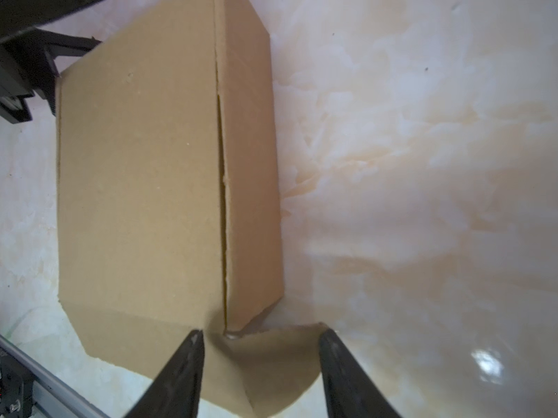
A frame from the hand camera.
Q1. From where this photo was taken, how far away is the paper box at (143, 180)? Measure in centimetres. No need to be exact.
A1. 12 centimetres

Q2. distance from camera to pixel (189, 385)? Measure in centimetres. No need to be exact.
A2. 8 centimetres

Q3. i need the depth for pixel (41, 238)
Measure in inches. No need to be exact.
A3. 11 inches

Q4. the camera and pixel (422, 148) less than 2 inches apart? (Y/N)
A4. N

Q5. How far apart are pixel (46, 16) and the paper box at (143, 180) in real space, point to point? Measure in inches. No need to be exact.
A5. 4 inches

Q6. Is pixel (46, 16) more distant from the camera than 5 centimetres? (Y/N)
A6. Y

